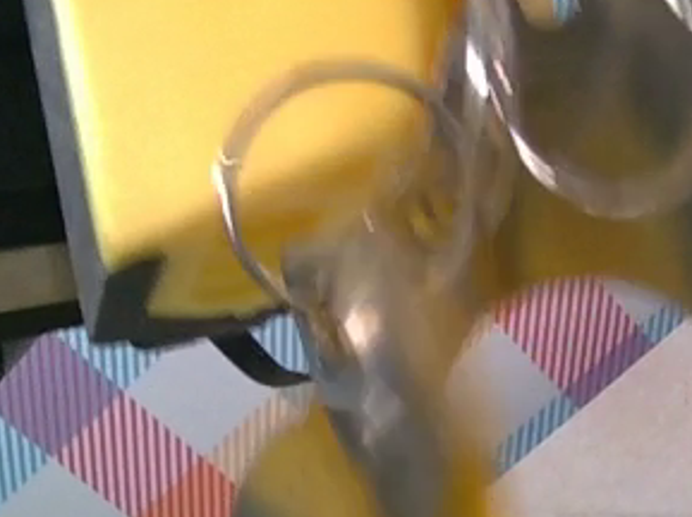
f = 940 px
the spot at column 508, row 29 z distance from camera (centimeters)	6.6
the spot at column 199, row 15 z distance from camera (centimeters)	7.6
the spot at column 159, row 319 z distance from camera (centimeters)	9.8
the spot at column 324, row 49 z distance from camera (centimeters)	7.2
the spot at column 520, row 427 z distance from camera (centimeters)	81.4
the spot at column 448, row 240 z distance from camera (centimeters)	7.1
